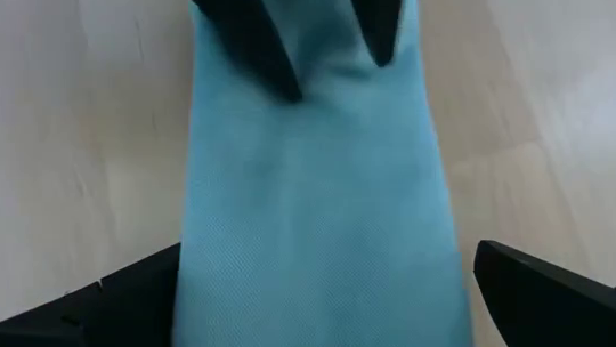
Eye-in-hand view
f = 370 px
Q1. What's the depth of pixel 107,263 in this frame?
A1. About 0.104 metres

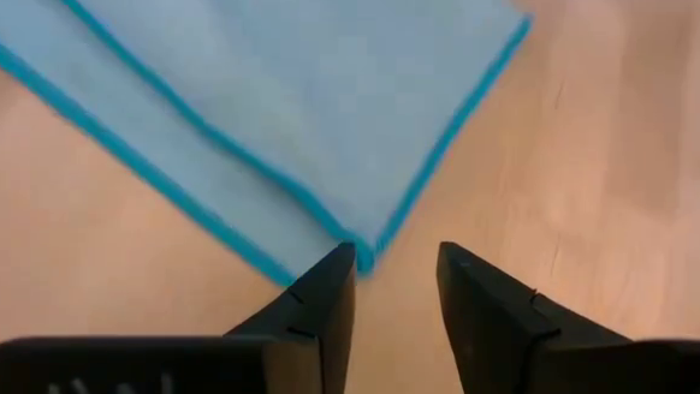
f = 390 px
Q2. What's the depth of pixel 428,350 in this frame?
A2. About 0.143 metres

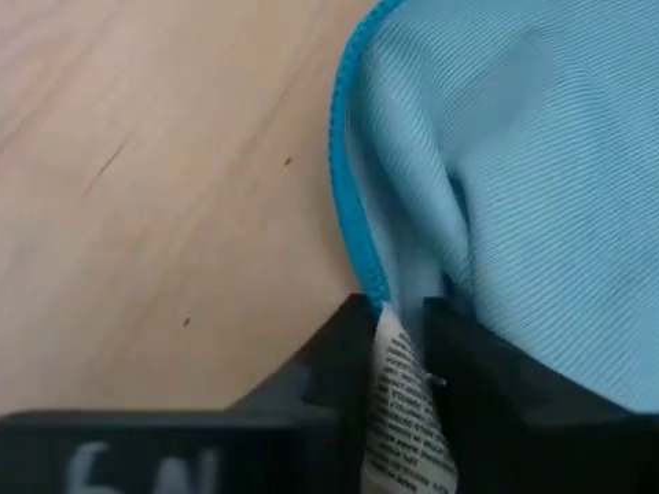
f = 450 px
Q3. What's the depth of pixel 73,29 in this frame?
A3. About 0.109 metres

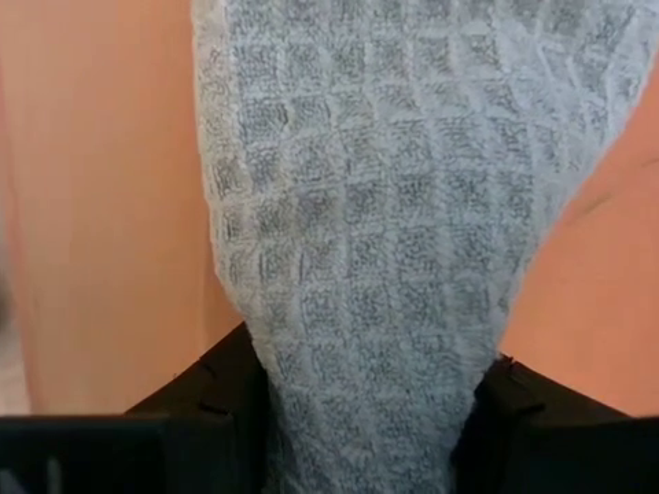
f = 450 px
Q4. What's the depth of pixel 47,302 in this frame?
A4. About 0.116 metres

